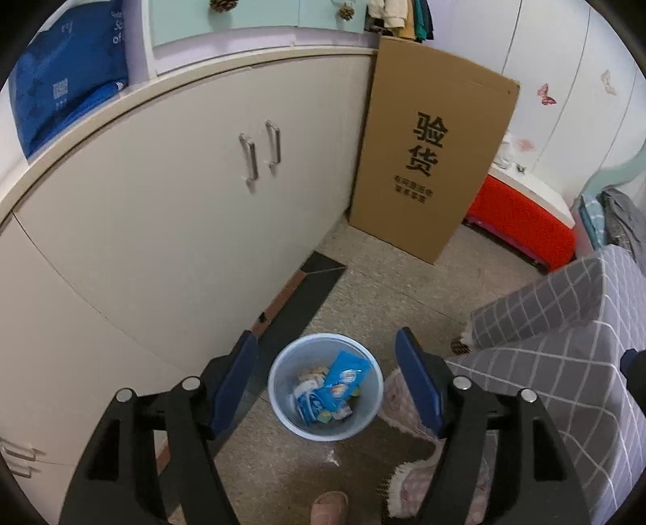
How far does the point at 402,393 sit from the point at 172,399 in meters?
0.482

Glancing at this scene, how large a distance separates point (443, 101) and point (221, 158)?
0.637 metres

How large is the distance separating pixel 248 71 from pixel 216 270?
1.241 feet

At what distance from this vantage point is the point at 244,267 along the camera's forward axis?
567 mm

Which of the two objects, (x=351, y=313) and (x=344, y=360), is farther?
(x=351, y=313)

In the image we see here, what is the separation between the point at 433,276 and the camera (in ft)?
3.292

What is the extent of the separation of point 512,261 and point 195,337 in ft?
4.843

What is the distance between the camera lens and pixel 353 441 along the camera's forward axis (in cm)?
62.6

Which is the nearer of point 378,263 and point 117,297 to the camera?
point 117,297

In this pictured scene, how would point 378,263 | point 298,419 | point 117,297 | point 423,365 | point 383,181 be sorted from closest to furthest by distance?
point 423,365, point 117,297, point 298,419, point 383,181, point 378,263

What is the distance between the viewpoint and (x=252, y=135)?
0.377 metres

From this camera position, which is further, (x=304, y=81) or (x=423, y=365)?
(x=304, y=81)

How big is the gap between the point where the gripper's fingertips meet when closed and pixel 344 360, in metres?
0.517

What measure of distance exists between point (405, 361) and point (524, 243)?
1.414 meters

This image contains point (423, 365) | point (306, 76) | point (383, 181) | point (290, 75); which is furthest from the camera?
point (383, 181)

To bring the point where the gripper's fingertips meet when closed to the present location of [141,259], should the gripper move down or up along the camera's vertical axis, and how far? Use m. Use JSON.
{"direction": "up", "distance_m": 0.050}

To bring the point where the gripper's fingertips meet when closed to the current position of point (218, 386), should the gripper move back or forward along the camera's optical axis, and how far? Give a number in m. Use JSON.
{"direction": "back", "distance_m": 0.058}

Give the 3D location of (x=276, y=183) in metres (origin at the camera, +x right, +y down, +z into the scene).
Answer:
(-0.108, -0.192, 0.523)

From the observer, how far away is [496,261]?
3.557ft

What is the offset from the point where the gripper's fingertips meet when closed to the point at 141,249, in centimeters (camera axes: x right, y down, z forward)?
(-26.0, -6.4, 15.2)

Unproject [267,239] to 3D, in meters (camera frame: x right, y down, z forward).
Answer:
(-0.144, -0.076, 0.609)

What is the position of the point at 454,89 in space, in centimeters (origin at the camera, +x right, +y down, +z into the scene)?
(37.2, -51.5, 49.7)

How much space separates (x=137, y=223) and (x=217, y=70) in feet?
0.776

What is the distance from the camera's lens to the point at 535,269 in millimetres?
1077

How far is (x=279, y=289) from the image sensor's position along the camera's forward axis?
830mm

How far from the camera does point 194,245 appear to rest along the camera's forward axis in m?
0.384

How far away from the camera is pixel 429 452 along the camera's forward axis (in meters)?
0.603
